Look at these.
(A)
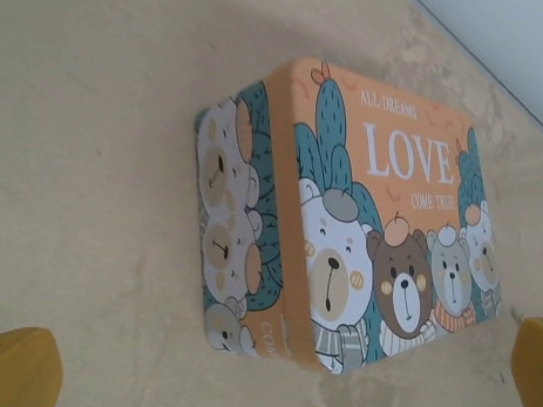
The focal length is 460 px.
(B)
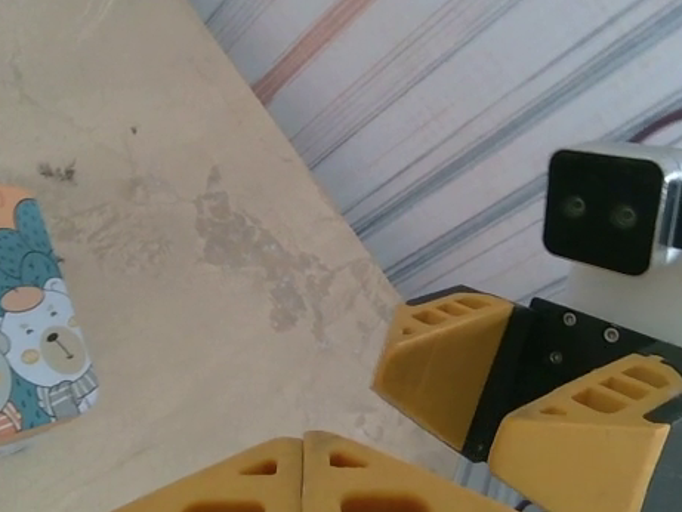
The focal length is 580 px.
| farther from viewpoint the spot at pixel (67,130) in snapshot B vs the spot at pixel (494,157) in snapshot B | The spot at pixel (494,157) in snapshot B. |
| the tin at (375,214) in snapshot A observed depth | 20.7cm. |
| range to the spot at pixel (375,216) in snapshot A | 20.7cm. |
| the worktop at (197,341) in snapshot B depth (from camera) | 43.6cm. |
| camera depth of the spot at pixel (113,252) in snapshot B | 41.6cm. |
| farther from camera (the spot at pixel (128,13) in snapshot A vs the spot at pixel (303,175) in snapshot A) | The spot at pixel (128,13) in snapshot A. |
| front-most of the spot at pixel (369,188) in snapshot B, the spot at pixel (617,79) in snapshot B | The spot at pixel (617,79) in snapshot B. |
